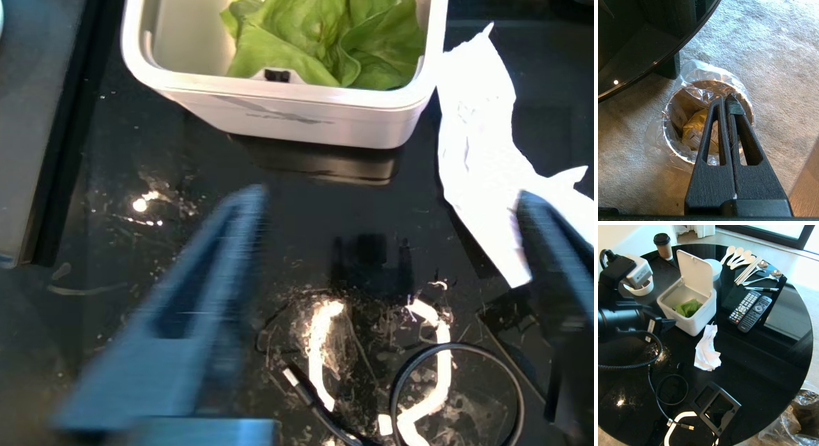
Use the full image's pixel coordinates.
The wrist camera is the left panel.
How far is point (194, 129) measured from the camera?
1.039 feet

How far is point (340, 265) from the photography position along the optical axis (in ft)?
0.975

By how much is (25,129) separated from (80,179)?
51mm

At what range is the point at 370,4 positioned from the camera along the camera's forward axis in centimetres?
27.3

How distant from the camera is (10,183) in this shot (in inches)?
12.84

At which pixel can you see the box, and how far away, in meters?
(295, 110), 0.214 meters

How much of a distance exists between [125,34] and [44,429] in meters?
0.264

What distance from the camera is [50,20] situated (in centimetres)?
33.2

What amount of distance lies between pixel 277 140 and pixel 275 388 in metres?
0.167

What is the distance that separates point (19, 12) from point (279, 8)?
202mm

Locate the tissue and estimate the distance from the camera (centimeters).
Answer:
(483, 142), 26.8 centimeters

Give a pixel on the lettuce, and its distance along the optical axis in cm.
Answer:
(329, 29), 26.6 cm

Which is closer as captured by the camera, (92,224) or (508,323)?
(508,323)

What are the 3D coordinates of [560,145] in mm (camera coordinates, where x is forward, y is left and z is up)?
(279, -178, 52)

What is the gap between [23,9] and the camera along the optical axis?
33.5 centimetres

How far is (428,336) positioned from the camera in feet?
0.939

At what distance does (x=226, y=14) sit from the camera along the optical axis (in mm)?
299

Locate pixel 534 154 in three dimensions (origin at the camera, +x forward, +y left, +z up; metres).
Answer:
(0.281, -0.160, 0.046)
